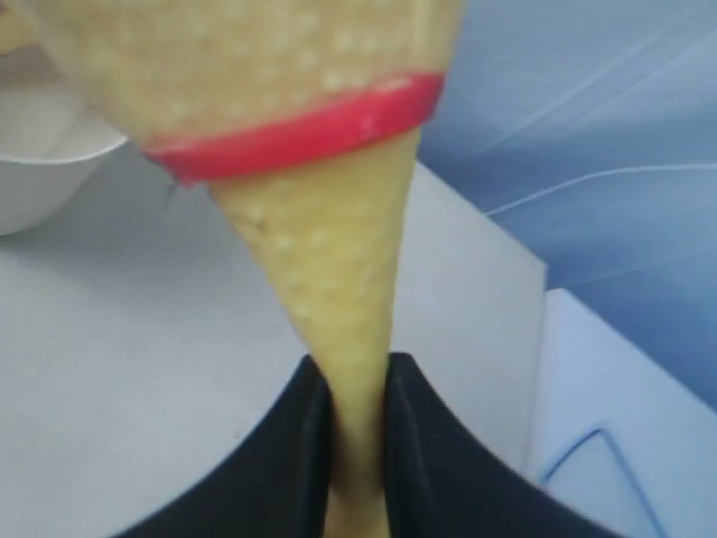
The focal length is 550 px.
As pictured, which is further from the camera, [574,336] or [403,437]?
[574,336]

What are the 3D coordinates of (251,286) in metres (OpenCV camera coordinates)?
(-0.084, 0.032, 0.439)

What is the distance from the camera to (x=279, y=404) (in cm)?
9.3

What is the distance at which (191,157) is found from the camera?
7.0 centimetres

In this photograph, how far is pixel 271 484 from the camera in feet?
0.230

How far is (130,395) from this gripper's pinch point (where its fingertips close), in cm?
29.2

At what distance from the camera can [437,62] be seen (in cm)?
7.7

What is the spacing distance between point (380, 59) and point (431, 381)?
0.493m

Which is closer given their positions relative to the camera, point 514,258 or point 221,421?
point 221,421

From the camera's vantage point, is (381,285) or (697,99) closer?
(381,285)

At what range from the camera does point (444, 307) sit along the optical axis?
0.570 m

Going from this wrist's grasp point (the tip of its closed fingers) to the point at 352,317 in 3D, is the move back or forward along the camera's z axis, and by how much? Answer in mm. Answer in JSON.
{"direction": "back", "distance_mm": 29}

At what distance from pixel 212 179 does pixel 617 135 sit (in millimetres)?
627

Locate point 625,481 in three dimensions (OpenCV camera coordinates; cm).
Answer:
(32.8, 28.7, 67.9)

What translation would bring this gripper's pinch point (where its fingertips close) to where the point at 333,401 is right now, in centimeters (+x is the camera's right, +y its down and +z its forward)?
(-0.4, -0.3, -1.9)

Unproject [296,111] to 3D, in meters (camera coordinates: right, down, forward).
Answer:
(-0.007, -0.016, 0.068)

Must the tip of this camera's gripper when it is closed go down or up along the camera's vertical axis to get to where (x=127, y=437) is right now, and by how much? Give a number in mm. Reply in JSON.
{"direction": "down", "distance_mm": 91}

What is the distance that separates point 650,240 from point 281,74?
771mm

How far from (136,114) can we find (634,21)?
0.552 m

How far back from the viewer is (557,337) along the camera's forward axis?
0.664 meters

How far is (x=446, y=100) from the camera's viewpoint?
64.5 centimetres

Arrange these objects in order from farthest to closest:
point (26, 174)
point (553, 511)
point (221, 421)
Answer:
point (221, 421), point (26, 174), point (553, 511)

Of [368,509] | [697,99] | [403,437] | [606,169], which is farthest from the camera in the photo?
[606,169]

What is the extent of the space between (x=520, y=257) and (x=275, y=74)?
64.7 cm

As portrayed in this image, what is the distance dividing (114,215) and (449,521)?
0.376 meters

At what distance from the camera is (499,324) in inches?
24.31

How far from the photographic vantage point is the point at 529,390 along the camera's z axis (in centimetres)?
61.9
